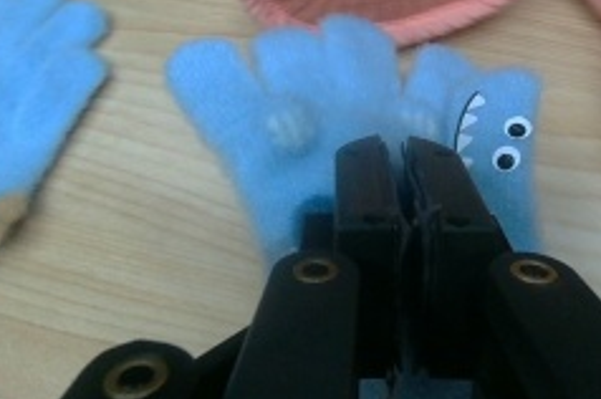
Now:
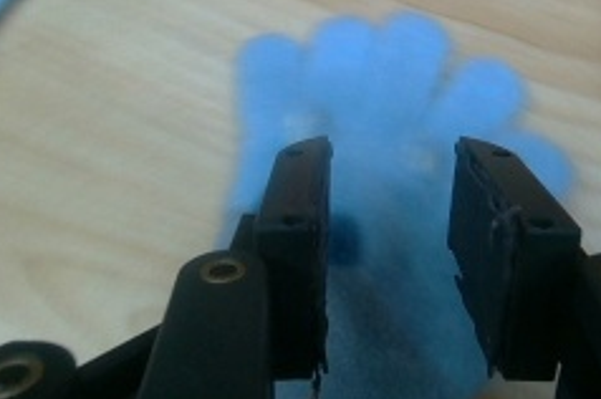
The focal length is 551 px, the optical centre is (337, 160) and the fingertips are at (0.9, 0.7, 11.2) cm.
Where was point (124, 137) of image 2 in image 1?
[186, 261]
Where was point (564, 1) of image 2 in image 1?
[554, 86]
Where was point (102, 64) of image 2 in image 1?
[154, 195]
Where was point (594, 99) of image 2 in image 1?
[595, 174]
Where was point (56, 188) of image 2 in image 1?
[132, 316]
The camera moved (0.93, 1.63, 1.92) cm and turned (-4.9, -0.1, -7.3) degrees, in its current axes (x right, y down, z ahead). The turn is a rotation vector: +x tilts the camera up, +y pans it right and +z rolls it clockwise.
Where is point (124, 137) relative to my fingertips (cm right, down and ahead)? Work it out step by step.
In image 1: (186, 261)
Lens distortion: small
Corrected for the turn = (186, 261) rotated by (4.9, 0.1, 7.3) degrees = (180, 193)
Disparity in x = 180 - 124 = 56 px
Pixels from centre = 180 - 337 = -157 px
Depth = (focal length * move right - pixels from centre * move ahead) / disparity = (551 * 0.93 - (-157) * 1.92) / 56 = (512.43 - (-301.44)) / 56 = 813.87 / 56 = 14.5 cm
Right of the camera = (x - centre x) * depth / focal length = (124 - 337) * 14.5 / 551 = -5.6 cm
Down from the camera = (y - centre y) * depth / focal length = (137 - 160) * 14.5 / 551 = -0.6 cm
Offset = (right, down, depth) - fingertips = (-5.6, -0.6, 14.5) - (0.9, 0.7, 11.2) = (-6.5, -1.3, 3.3) cm
Between the fingers? no
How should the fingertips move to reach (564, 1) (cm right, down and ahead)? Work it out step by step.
In image 1: (554, 86)
Lens distortion: small
Corrected for the turn = (554, 86) rotated by (4.9, 0.1, 7.3) degrees = (569, 66)
Disparity in y = 66 - 1 = 65 px
Pixels from centre = 66 - 160 = -94 px
Depth = (focal length * move down - pixels from centre * move ahead) / disparity = (551 * 1.63 - (-94) * 1.92) / 65 = (898.13 - (-180.48)) / 65 = 1078.61 / 65 = 16.6 cm
Right of the camera = (x - centre x) * depth / focal length = (564 - 337) * 16.6 / 551 = 6.8 cm
Down from the camera = (y - centre y) * depth / focal length = (1 - 160) * 16.6 / 551 = -4.8 cm
Offset = (right, down, depth) - fingertips = (6.8, -4.8, 16.6) - (0.9, 0.7, 11.2) = (5.9, -5.5, 5.4) cm
Between the fingers? no
